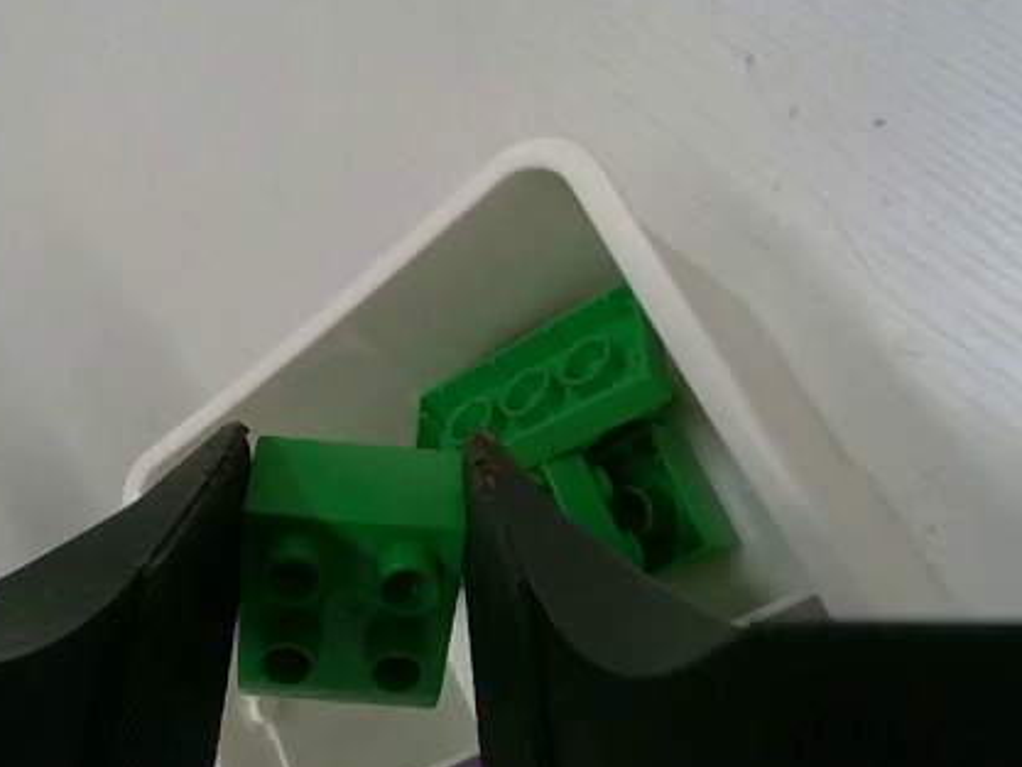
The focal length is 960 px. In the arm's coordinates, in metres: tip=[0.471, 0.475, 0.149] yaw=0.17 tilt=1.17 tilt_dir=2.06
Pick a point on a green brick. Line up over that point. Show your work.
Green brick: at (356, 525)
Where the gripper would land: (357, 449)
Offset right in the image ≈ 0.011 m
Offset up in the image ≈ -0.012 m
Image right, in the arm's axes = (cos(yaw), sin(yaw)) = (cos(0.17), sin(0.17)) = (0.986, 0.169)
Image up, in the arm's axes = (-sin(yaw), cos(yaw)) = (-0.169, 0.986)
Move = offset right × image right + offset up × image up = 0.011 × (0.986, 0.169) + (-0.012) × (-0.169, 0.986) = (0.013, -0.010) m
New position = tip + move = (0.471, 0.475) + (0.013, -0.010) = (0.484, 0.465) m
Distance to move = √(0.013² + (-0.010)²) = 0.016 m
Lined up to begin with (within 0.02 m)? 0.016 < 0.02, so yes
